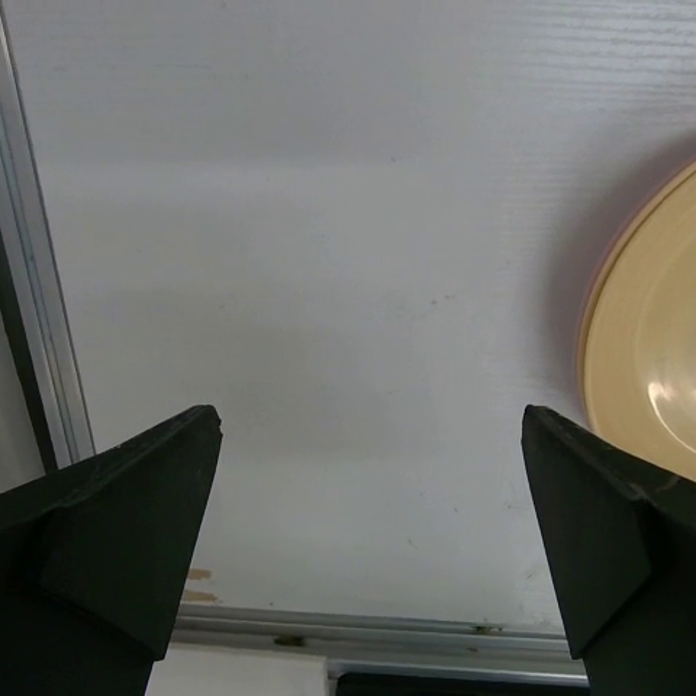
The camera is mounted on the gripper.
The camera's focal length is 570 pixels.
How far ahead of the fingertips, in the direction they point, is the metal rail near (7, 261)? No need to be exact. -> About 175 millimetres.
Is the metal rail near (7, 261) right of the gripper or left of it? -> Left for the metal rail near (7, 261).
